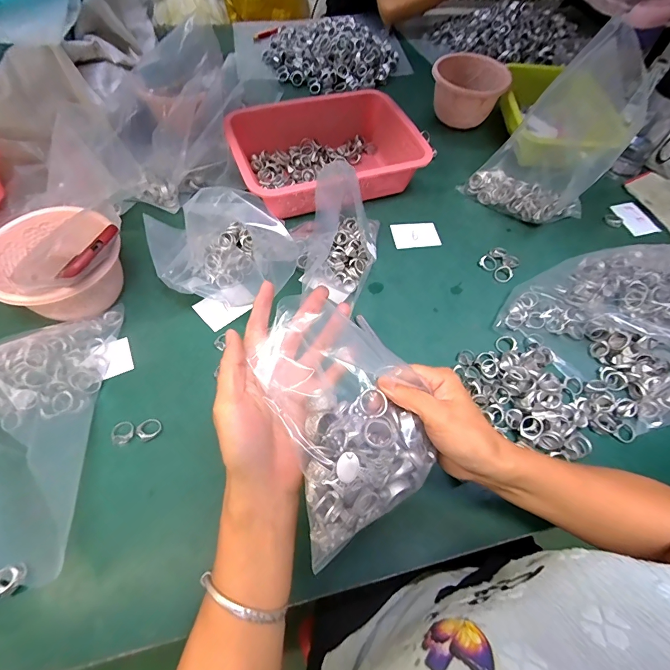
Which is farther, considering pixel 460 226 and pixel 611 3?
pixel 611 3

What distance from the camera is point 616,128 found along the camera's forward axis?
28.60 inches

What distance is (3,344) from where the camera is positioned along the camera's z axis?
1.450 feet

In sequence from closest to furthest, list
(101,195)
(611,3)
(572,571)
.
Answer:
(572,571), (101,195), (611,3)

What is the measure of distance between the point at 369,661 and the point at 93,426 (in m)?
0.39

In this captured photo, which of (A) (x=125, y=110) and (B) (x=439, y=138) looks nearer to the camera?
(A) (x=125, y=110)

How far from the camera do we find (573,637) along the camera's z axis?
20.0 cm

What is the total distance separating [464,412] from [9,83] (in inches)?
31.32

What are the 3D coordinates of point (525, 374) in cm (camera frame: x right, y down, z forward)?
(23.2, 4.9, 45.7)

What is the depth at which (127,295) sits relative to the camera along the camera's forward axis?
524 millimetres

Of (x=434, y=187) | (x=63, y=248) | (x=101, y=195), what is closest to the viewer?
(x=63, y=248)

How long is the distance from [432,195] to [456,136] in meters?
0.22

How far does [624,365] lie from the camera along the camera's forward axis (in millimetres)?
482

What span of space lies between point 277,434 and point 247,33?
3.622ft

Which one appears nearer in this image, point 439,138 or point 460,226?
point 460,226

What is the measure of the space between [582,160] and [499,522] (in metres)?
0.55

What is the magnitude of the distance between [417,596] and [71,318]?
53.8 cm

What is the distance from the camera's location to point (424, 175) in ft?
2.33

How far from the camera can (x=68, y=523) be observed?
0.37 meters

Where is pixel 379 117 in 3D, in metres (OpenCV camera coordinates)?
(0.082, -0.404, 0.697)

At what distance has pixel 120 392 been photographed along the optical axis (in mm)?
452

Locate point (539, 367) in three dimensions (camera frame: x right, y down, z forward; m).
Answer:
(0.260, 0.041, 0.478)

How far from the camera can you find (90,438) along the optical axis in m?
0.41
